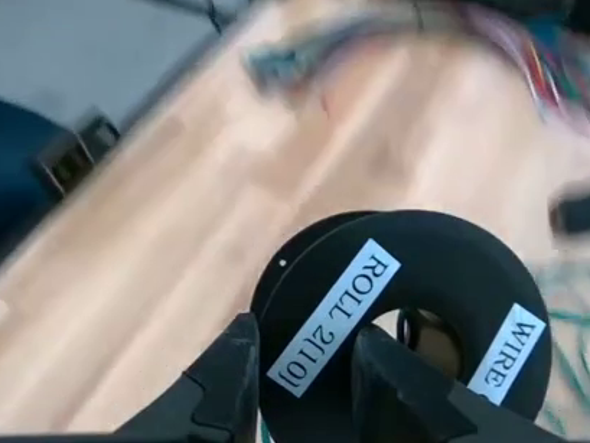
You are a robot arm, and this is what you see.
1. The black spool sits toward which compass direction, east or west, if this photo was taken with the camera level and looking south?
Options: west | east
west
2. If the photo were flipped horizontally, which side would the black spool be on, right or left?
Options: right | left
left
